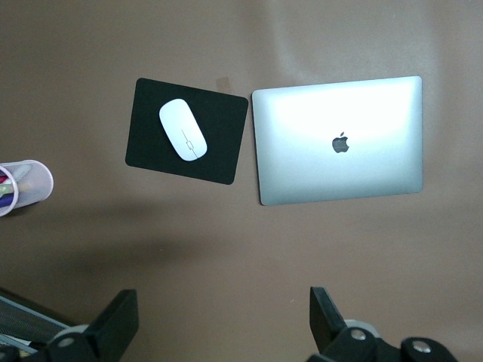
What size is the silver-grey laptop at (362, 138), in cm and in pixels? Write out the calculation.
Physical size ≈ 30.2 cm
Edge pixels: (256, 148), (421, 133)
Size in the image = √((421 − 256)² + (148 − 133)²) = 166 px
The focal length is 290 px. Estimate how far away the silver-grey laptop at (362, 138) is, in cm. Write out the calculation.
Depth = focal length × physical size / size in the image = 290 × 30.2 / 166 = 52.8 cm
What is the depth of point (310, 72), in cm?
52.0
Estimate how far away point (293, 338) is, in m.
0.595
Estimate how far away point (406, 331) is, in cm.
58.9
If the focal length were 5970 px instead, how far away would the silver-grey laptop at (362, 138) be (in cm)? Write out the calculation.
Depth = focal length × physical size / size in the image = 5970 × 30.2 / 166 = 1086.1 cm
